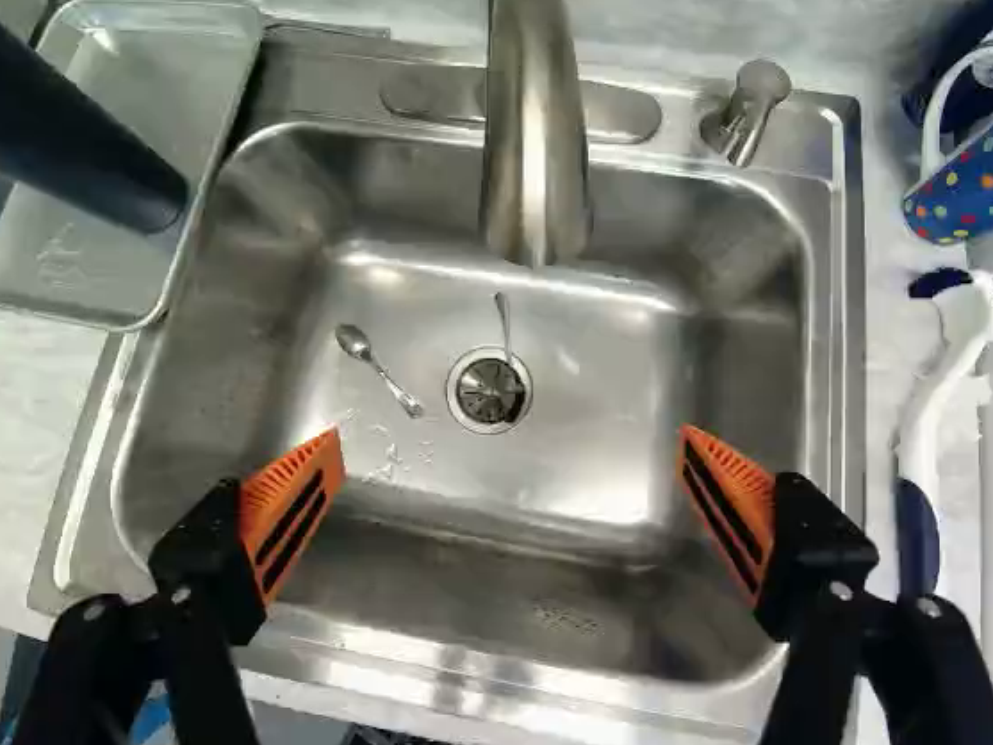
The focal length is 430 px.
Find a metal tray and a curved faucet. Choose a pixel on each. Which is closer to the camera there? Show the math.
Metal tray: at (166, 65), depth ~ 42.1 cm
Curved faucet: at (535, 214), depth ~ 17.4 cm
Compare the depths: 17.4 < 42.1
Closer to the camera: curved faucet
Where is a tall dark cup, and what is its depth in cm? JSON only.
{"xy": [75, 145], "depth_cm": 28.9}
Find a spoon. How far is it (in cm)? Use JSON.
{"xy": [353, 341], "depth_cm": 56.6}
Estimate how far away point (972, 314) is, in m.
0.311
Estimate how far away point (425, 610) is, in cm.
33.8
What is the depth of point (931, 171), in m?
0.335
